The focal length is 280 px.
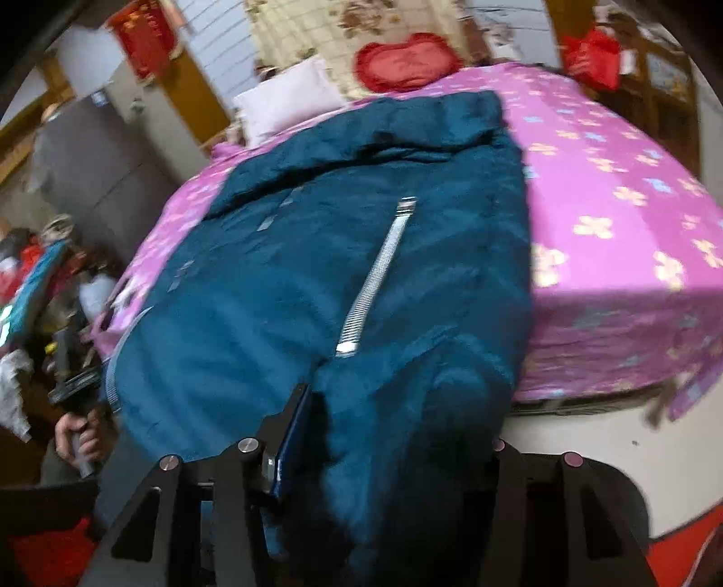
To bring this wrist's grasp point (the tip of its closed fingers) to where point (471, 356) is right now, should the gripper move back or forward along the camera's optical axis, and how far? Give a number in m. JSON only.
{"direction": "back", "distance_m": 0.030}

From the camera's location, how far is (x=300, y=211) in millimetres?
281

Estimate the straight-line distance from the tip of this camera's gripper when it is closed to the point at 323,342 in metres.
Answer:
0.040

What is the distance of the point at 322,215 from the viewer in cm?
25.4

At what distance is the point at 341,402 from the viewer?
117 millimetres

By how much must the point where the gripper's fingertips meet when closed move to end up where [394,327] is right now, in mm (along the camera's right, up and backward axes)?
(14, 33, -8)

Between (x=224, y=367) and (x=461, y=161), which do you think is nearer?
(x=224, y=367)

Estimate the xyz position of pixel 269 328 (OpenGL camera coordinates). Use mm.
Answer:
(-56, -5, -160)

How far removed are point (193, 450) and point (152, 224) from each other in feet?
5.745

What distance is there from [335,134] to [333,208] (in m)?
0.144

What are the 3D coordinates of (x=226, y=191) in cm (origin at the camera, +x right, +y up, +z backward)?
(-23.4, 22.1, -39.8)

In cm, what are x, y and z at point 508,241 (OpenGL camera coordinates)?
(9.0, 4.9, -15.3)

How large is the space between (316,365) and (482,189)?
19.2 centimetres

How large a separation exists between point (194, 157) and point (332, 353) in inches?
80.74

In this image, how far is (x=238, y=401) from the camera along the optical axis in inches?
5.37

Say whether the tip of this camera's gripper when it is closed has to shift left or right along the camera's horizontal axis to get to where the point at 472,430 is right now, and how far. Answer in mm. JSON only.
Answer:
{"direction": "right", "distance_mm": 33}

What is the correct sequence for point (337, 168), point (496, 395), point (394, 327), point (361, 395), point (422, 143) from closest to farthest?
point (496, 395) → point (361, 395) → point (394, 327) → point (422, 143) → point (337, 168)

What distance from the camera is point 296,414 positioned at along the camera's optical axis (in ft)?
0.296

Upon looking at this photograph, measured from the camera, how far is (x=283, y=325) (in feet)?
0.527

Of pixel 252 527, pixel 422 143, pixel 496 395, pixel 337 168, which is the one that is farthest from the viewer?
pixel 337 168

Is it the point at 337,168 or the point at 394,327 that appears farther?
the point at 337,168

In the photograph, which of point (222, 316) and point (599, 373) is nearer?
point (222, 316)

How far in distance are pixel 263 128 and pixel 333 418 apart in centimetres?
114.8

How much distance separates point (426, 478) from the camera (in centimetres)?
7.0

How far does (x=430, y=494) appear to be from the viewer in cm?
6.6

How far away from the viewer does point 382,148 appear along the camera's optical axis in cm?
28.8

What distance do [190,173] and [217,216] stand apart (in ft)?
5.668
